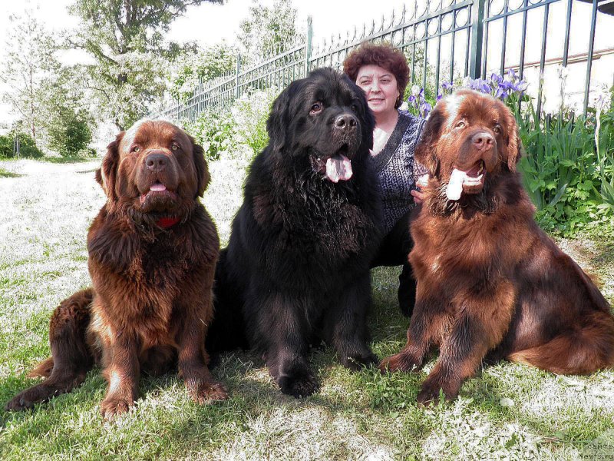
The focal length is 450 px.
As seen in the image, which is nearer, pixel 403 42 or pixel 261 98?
pixel 403 42

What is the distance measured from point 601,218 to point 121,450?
189 inches

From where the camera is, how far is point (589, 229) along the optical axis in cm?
458

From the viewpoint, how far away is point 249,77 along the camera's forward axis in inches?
481

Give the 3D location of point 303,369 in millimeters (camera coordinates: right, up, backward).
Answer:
(-20, -815, -2623)

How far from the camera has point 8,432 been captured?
82.0 inches

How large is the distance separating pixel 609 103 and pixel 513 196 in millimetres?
3191

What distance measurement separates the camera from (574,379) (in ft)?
8.08

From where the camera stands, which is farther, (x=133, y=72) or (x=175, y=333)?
(x=133, y=72)

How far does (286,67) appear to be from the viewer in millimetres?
9688

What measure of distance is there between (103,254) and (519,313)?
2256 millimetres

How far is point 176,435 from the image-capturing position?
82.8 inches

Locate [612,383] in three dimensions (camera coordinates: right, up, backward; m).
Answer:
(1.67, -0.83, -2.44)

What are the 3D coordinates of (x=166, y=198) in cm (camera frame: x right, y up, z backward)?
(-70, 16, -220)

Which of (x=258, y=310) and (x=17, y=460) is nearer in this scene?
(x=17, y=460)

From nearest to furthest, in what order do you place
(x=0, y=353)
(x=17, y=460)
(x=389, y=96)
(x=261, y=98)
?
(x=17, y=460)
(x=0, y=353)
(x=389, y=96)
(x=261, y=98)

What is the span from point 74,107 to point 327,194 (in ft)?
95.3

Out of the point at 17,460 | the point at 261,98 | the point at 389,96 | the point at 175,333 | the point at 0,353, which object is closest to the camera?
the point at 17,460

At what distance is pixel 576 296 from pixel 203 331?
211 centimetres

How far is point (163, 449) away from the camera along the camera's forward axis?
6.61 feet

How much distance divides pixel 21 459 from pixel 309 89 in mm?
2308

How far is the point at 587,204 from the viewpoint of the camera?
4.61 meters

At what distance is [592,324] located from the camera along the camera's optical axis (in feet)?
8.05
